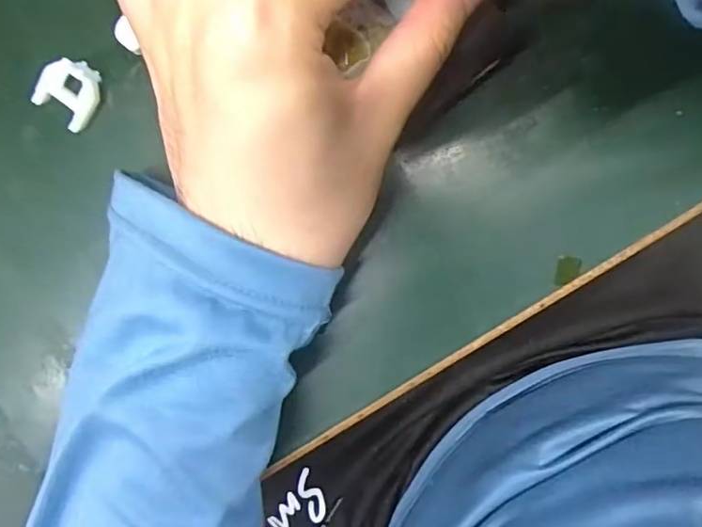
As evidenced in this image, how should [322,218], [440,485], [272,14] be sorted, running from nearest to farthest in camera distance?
[272,14]
[322,218]
[440,485]

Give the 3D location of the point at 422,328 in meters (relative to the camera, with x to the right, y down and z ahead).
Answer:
(0.042, 0.038, 0.322)

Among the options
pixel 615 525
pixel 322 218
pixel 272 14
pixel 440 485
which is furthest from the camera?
pixel 440 485

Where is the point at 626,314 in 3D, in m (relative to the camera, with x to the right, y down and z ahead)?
(0.192, 0.036, 0.378)

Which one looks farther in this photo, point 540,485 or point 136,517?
point 540,485

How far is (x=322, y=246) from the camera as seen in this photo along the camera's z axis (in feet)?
0.547

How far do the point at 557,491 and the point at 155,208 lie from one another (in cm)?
25.4

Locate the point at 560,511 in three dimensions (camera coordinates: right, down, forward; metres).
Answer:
(0.111, 0.131, 0.288)

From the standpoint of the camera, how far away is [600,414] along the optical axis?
32.3cm

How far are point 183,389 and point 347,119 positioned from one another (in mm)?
93

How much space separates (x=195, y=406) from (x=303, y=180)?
2.99 inches

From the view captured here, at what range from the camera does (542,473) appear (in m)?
0.308

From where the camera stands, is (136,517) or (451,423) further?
(451,423)

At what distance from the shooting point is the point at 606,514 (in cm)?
27.2

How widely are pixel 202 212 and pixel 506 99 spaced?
130 millimetres

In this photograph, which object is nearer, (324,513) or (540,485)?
(540,485)

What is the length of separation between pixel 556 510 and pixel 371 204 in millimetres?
213

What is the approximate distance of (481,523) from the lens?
1.046ft

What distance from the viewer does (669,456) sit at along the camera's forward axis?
0.282m

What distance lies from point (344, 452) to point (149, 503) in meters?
0.249

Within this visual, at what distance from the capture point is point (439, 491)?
362 millimetres

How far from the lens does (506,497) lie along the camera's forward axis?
0.316 m

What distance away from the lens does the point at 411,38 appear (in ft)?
0.550
